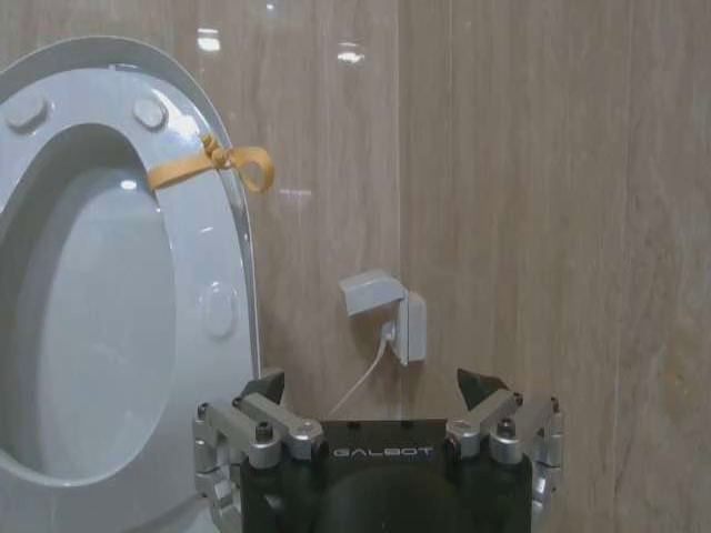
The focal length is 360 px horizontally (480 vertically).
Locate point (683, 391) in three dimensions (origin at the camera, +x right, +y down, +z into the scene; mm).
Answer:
(261, 72, 285)

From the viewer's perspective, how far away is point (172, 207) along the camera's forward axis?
41.2 cm

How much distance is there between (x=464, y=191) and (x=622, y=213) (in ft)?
1.005

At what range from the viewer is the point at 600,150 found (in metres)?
0.352

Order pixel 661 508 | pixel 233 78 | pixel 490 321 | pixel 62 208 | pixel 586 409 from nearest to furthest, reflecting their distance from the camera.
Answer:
pixel 661 508 < pixel 586 409 < pixel 62 208 < pixel 490 321 < pixel 233 78

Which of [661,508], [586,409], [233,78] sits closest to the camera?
[661,508]

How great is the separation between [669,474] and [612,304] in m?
0.115

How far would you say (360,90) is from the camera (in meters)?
0.786

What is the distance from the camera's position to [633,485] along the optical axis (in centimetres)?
33.1

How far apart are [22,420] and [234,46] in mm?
596

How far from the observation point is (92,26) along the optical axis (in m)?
0.678

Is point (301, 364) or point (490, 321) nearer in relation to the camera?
point (490, 321)

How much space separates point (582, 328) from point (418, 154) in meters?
0.486

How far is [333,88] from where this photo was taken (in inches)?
30.50

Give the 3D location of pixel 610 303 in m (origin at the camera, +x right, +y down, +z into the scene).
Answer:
(0.246, 0.023, 0.348)

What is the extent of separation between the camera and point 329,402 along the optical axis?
0.767m

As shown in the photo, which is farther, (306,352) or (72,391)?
(306,352)

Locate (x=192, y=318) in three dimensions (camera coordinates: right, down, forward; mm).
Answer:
(-183, 38, 390)

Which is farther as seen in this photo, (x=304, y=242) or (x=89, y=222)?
(x=304, y=242)

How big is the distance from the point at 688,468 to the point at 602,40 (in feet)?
0.967

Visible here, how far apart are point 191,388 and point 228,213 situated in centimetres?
15.2

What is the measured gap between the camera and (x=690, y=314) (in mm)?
278

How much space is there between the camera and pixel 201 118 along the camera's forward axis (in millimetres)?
455
